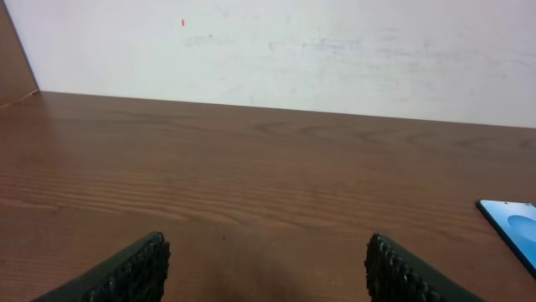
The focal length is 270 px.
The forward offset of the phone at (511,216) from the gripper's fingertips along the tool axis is 0.20 metres.
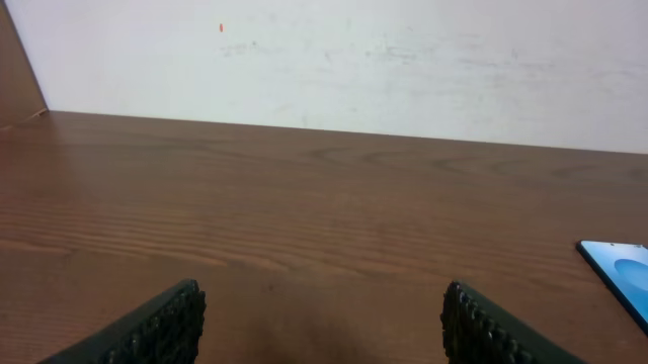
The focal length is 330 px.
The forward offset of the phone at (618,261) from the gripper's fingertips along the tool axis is 0.20 metres.
